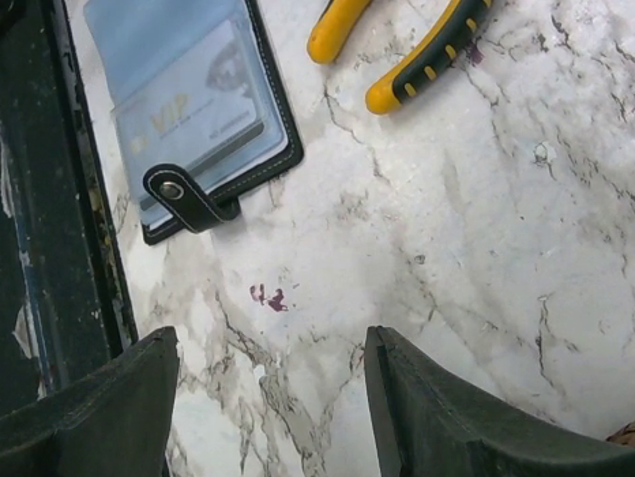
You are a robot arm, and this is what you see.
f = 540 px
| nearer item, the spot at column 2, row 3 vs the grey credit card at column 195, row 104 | The grey credit card at column 195, row 104 |
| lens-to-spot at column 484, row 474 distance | 6.0 centimetres |
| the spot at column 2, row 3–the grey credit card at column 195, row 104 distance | 22.0 centimetres |
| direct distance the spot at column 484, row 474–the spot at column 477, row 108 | 16.2 centimetres |
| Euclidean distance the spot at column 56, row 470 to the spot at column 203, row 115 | 20.5 centimetres |
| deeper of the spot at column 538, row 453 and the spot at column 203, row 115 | The spot at column 203, row 115 |
